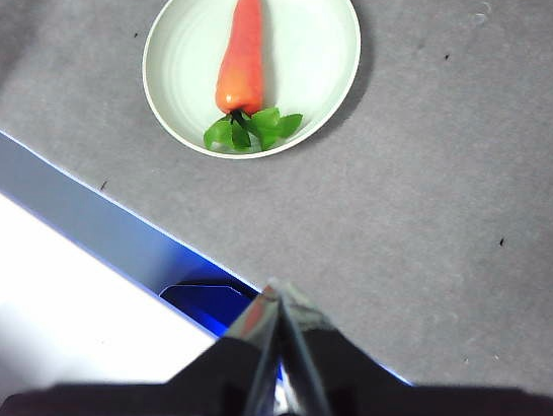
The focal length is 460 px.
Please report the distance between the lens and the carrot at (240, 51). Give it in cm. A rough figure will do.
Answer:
40 centimetres
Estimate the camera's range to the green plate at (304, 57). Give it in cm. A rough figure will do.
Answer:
42 centimetres
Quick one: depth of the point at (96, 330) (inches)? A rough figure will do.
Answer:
15 inches
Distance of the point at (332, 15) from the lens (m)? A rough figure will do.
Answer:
0.41 metres
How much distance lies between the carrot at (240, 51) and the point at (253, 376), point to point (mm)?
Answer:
358 millimetres
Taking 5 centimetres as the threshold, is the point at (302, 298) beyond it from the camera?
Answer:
yes
